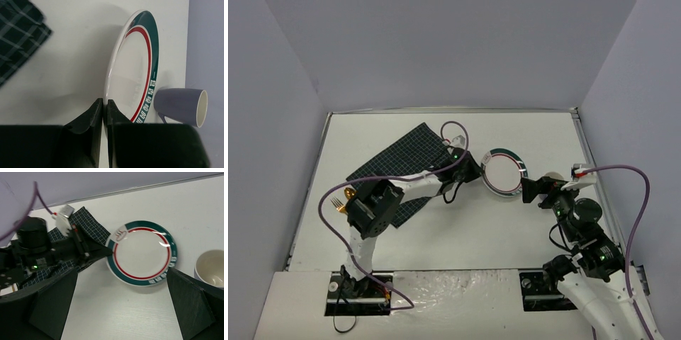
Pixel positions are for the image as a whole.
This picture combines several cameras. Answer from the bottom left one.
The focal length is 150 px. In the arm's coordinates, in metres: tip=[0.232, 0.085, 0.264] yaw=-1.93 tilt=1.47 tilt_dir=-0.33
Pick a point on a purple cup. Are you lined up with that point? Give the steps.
Purple cup: at (218, 269)
Where the gripper would land if lowered straight down: (158, 318)
Error right in the picture: about 0.149 m
Error up in the picture: about 0.086 m
Picture right, in the arm's axes = (cos(yaw), sin(yaw)) = (cos(-1.93), sin(-1.93)) = (-0.352, -0.936)
Picture up, in the arm's axes = (-sin(yaw), cos(yaw)) = (0.936, -0.352)
Move = error right * picture right + error up * picture up = 0.149 * (-0.352, -0.936) + 0.086 * (0.936, -0.352) = (0.028, -0.170) m
Target = tip + move = (0.232, 0.085) + (0.028, -0.170) = (0.260, -0.085) m
Distance to move = sqrt(0.028^2 + (-0.170)^2) = 0.172 m
Lined up (within 0.02 m)? 0.172 >= 0.02, so no
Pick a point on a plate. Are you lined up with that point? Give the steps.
Plate: at (141, 252)
Where the gripper would land if lowered straight down: (158, 318)
Error right in the picture: about -0.019 m
Error up in the picture: about 0.169 m
Picture right, in the arm's axes = (cos(yaw), sin(yaw)) = (cos(-1.93), sin(-1.93)) = (-0.352, -0.936)
Picture up, in the arm's axes = (-sin(yaw), cos(yaw)) = (0.936, -0.352)
Move = error right * picture right + error up * picture up = -0.019 * (-0.352, -0.936) + 0.169 * (0.936, -0.352) = (0.165, -0.042) m
Target = tip + move = (0.232, 0.085) + (0.165, -0.042) = (0.397, 0.043) m
Distance to move = sqrt(0.165^2 + (-0.042)^2) = 0.170 m
Lined up (within 0.02 m)? 0.170 >= 0.02, so no
